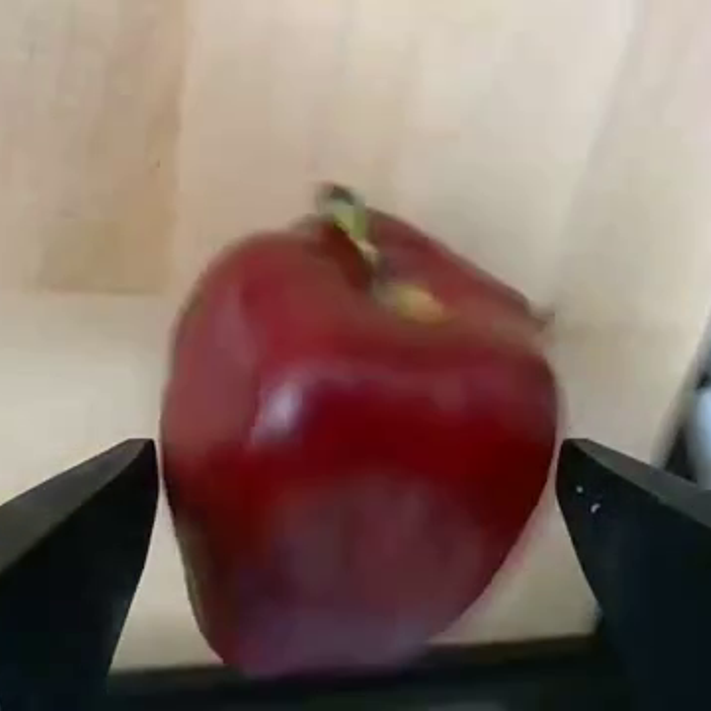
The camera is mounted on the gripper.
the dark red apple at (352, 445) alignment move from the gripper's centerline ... 0.4 centimeters to the left, then 1.5 centimeters up
